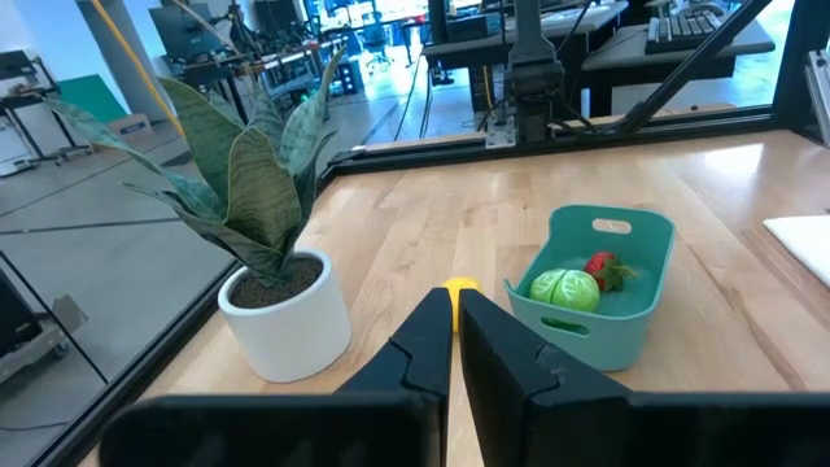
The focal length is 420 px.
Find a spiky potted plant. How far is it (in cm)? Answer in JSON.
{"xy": [247, 206], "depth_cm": 28.4}
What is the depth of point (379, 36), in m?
4.78
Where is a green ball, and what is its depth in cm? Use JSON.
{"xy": [563, 287], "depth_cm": 32.7}
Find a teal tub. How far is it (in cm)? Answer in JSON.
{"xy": [601, 336], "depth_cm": 27.9}
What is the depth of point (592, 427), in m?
0.04
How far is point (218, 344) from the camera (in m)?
0.41
